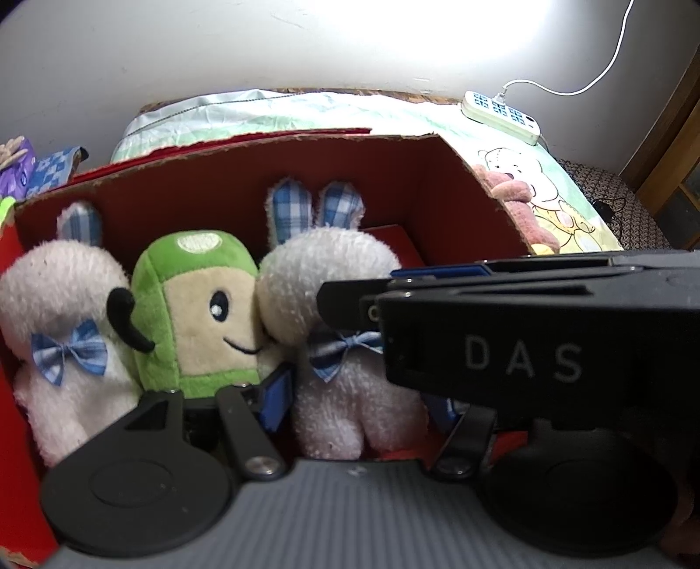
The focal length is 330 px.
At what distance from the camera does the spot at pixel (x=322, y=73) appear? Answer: 499 mm
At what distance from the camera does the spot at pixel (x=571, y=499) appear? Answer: 42 mm
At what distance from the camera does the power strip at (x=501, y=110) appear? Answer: 555 mm
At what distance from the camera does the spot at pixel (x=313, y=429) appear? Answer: 145 mm
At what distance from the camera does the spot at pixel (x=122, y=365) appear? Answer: 122 mm
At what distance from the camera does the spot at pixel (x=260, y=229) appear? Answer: 215 mm
